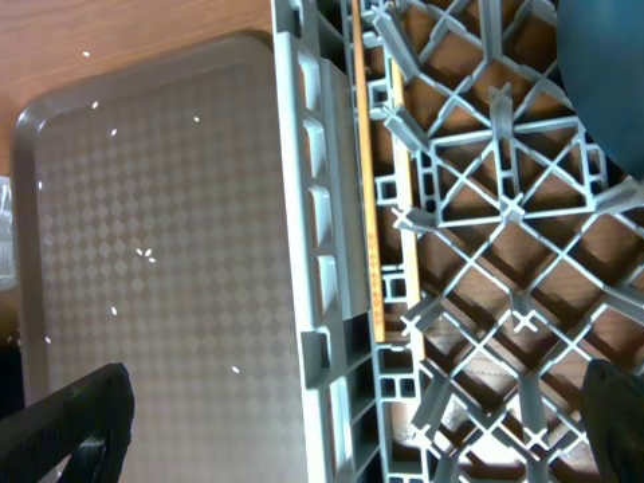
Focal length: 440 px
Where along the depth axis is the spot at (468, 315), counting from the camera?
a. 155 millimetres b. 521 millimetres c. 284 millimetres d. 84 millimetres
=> c
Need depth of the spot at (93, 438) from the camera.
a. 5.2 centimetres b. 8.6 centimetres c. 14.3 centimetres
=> b
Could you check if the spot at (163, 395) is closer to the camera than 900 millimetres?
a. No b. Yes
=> b
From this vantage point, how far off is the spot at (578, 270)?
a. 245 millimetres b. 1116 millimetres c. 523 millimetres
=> a
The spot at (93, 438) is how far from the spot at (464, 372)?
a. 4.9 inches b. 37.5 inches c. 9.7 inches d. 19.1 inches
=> c
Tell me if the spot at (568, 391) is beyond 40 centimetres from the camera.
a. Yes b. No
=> b
